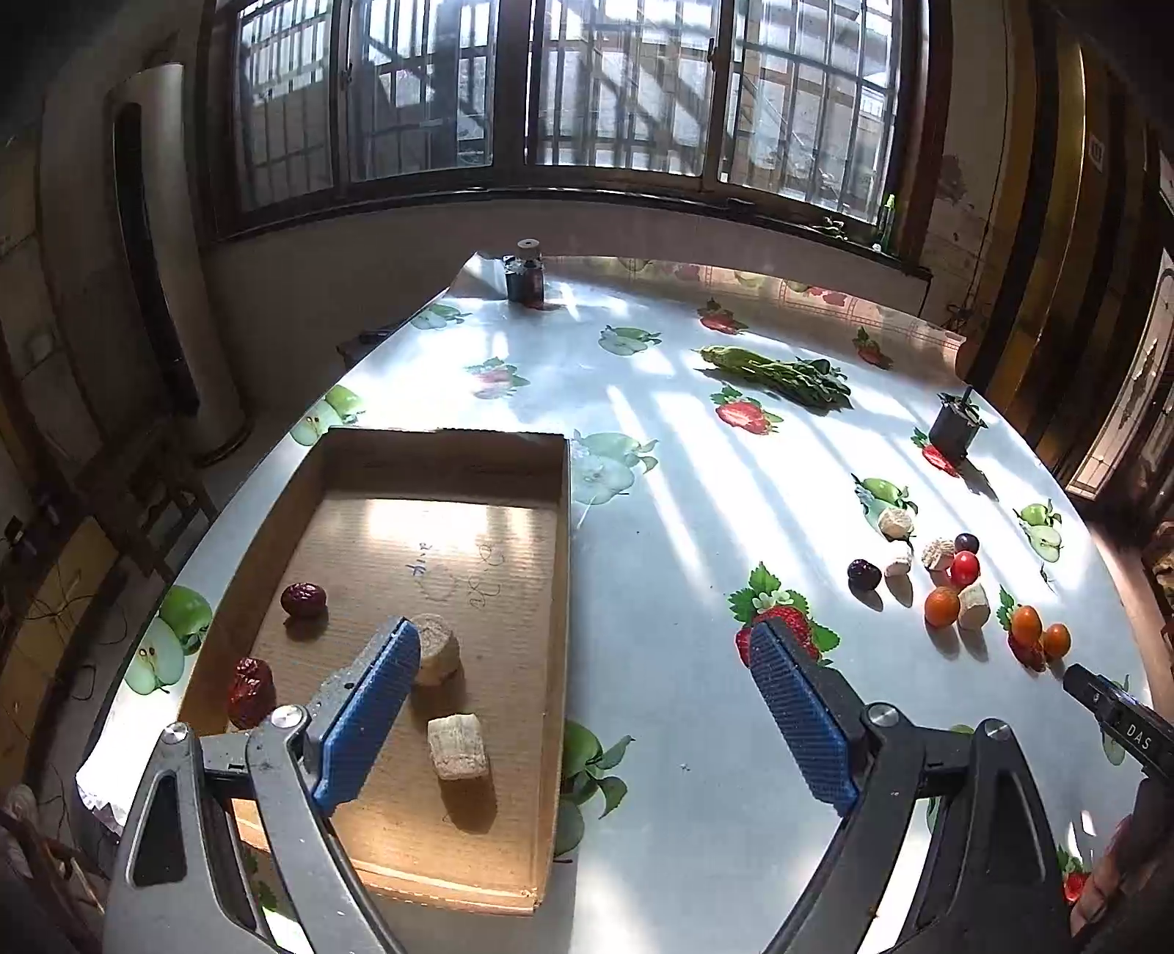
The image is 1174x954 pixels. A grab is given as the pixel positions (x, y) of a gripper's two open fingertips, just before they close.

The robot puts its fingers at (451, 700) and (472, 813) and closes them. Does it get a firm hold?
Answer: Yes

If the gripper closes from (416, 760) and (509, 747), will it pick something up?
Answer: Yes

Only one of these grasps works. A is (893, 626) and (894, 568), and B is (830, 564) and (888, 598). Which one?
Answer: B

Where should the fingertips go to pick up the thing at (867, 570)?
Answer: [[855, 609], [862, 552]]

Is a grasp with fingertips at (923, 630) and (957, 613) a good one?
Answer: No

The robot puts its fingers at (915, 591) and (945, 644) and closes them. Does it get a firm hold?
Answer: Yes

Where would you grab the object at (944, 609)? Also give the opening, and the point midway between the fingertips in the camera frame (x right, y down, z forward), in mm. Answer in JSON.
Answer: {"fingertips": [[916, 589], [956, 638]], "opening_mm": 52, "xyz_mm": [261, 89, 251]}

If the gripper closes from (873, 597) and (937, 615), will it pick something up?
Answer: No

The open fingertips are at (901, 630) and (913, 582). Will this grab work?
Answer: No

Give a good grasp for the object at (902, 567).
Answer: [[886, 536], [897, 596]]

